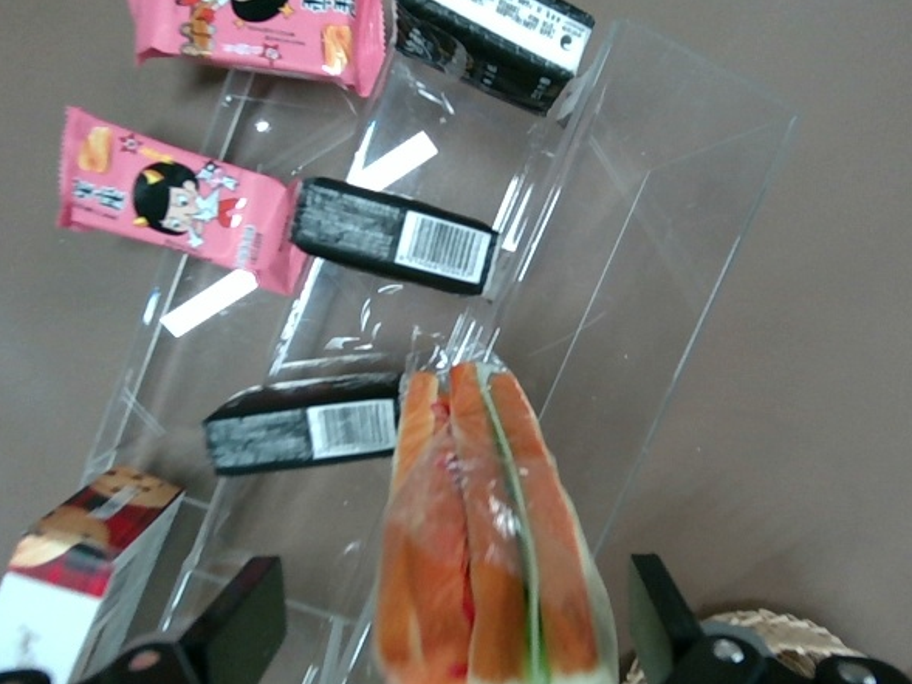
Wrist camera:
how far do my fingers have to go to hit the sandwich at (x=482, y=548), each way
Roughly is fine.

Right 0.01 m, up 0.01 m, back 0.01 m

